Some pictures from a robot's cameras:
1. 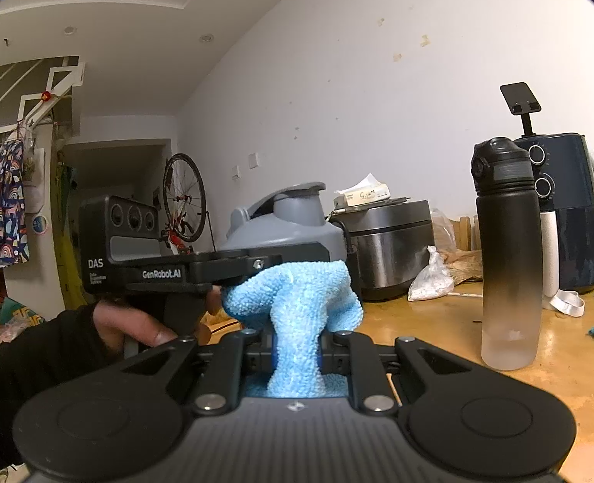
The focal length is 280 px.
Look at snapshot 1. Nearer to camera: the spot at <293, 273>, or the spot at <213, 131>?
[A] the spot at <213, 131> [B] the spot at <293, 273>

B

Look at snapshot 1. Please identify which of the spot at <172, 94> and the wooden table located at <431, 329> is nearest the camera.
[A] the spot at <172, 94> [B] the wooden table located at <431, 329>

B

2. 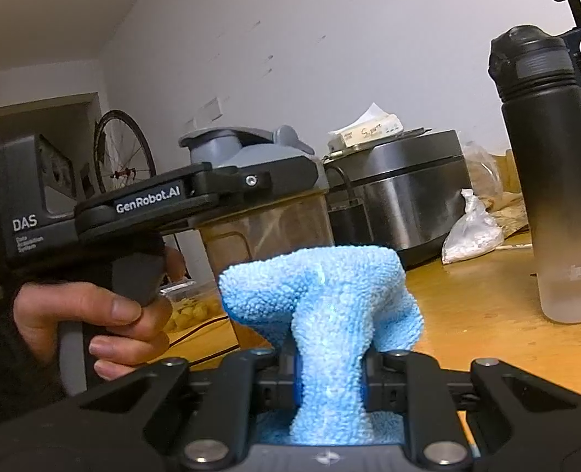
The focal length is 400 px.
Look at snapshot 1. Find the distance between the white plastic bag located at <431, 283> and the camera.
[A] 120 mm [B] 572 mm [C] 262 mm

B

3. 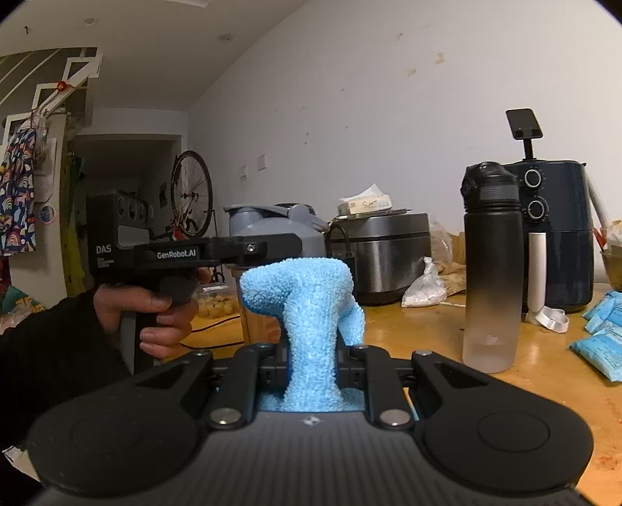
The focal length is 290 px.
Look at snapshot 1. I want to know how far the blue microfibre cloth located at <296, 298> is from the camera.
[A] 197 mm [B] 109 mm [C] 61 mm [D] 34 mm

B

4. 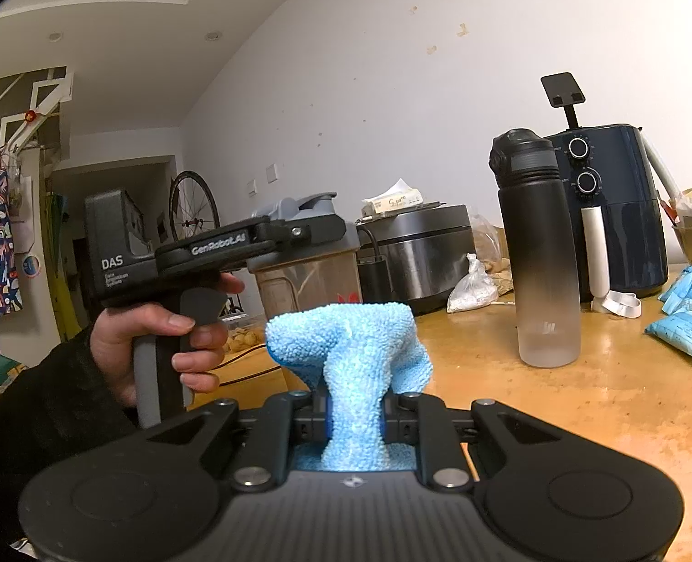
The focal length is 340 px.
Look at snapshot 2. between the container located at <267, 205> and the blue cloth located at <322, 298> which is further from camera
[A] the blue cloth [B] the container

B

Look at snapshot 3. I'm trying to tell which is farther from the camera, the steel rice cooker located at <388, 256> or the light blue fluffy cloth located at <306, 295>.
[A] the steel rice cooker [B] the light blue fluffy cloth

A

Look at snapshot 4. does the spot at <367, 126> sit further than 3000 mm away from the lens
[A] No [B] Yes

A

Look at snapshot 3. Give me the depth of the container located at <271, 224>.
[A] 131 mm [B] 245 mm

B

